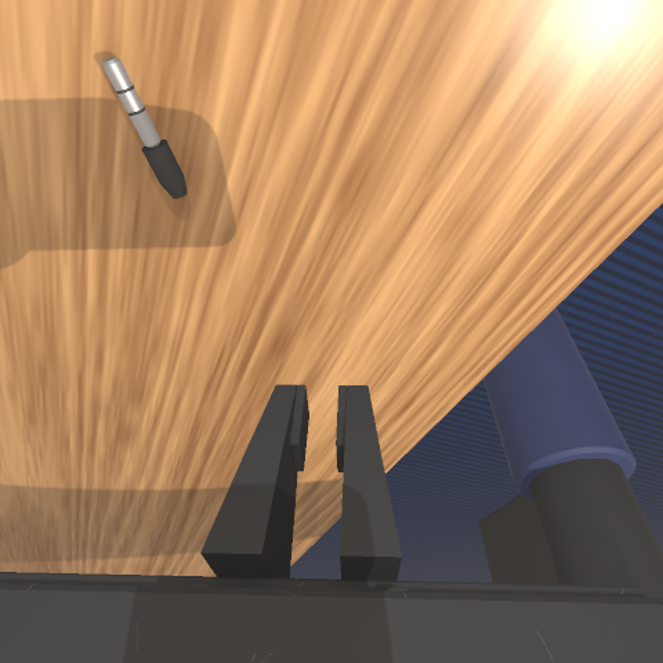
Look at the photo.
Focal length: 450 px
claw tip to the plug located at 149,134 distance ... 12.2 cm
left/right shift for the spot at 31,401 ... left by 20.6 cm
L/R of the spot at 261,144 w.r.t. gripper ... left
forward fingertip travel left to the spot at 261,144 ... 10.3 cm
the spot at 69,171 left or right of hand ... left
